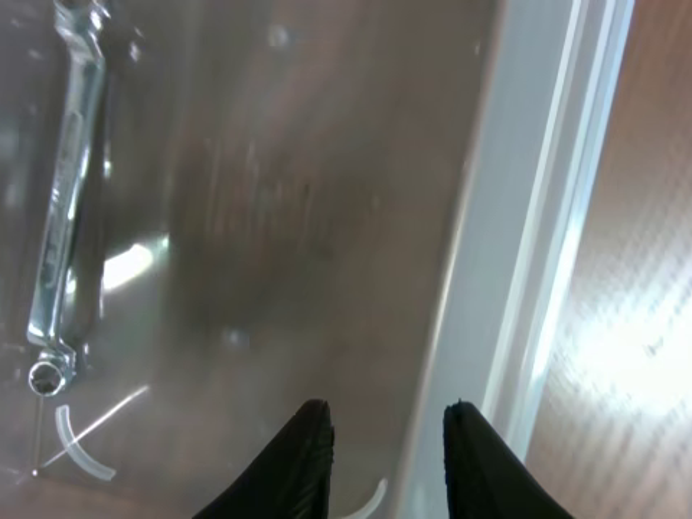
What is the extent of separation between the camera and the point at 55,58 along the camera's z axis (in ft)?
0.666

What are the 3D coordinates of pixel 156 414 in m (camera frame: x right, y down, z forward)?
(-0.082, 0.068, 0.212)

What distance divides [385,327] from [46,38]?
18.2cm

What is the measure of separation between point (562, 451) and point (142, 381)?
181mm

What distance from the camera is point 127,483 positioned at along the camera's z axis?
0.218m

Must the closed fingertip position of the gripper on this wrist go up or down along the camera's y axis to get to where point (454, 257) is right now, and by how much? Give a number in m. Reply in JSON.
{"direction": "up", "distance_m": 0.035}

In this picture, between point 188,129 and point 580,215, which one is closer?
point 580,215

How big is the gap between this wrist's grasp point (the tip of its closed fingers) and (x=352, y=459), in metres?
0.116

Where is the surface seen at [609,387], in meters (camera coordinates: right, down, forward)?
(0.105, 0.051, 0.177)

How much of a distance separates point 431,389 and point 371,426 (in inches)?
1.18

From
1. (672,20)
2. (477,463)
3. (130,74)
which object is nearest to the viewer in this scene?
(477,463)

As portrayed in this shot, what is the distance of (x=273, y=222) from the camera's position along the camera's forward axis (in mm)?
194

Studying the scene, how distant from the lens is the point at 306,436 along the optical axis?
0.077 meters

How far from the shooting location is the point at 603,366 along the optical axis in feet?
0.578

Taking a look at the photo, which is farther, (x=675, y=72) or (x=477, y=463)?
(x=675, y=72)

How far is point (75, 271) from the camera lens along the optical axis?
0.694 feet

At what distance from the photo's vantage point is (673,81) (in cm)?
16.1

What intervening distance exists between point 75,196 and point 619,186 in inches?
8.69

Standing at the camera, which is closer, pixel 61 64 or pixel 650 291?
pixel 650 291

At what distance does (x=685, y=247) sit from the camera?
0.545 ft

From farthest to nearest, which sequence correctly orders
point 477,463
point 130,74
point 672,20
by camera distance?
point 130,74, point 672,20, point 477,463

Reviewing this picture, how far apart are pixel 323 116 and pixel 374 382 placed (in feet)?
0.359

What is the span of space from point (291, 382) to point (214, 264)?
59 mm

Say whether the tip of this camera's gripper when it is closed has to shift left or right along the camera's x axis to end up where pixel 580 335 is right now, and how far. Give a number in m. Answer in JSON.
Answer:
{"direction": "right", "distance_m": 0.084}

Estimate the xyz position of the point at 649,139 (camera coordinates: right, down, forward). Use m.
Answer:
(0.114, -0.045, 0.165)

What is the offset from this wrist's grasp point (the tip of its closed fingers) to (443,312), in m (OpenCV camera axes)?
(0.031, -0.013, 0.090)

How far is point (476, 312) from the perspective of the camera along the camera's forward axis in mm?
183
